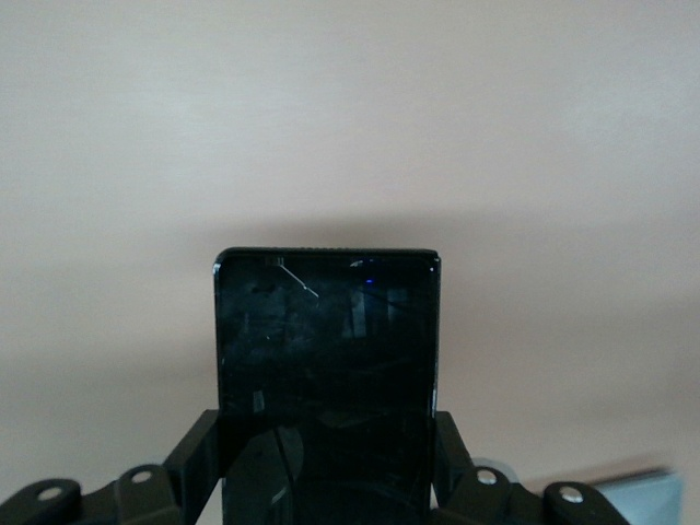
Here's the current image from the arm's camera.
Estimate the camera's range to the long slim black slab phone seen at (326,371). [meters] -> 0.13 m
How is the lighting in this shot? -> It's soft and rather dim, with blurry shadows on the background.
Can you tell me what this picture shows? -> A glossy black slab that looks like a phone or tablet is held upright between two black gripper fingers, with a plain pale background behind it and part of a light blue object in the lower right corner.
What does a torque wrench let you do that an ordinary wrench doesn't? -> It lets you tighten a bolt to a specific, set torque.
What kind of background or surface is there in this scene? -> It's a plain, pale, greyish-beige surface.
How far away from the viewer does the spot at (675,473) sit in meters? -> 0.38 m
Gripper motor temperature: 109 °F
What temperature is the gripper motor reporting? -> The gripper motor is reporting 109 °F.
